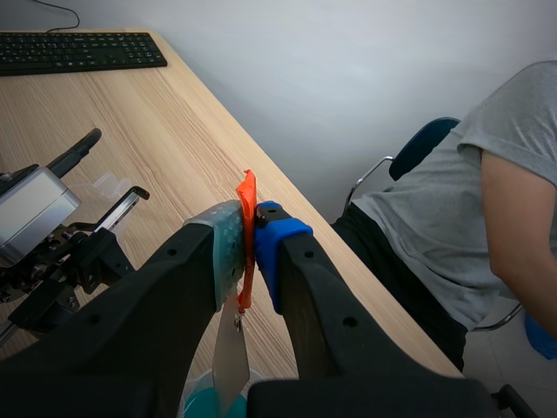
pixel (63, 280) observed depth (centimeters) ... 21
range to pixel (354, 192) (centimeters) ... 103
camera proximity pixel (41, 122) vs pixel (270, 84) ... pixel (41, 122)
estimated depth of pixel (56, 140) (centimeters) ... 53
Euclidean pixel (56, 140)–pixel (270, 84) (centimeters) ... 54
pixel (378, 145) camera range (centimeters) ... 102
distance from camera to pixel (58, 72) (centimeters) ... 63
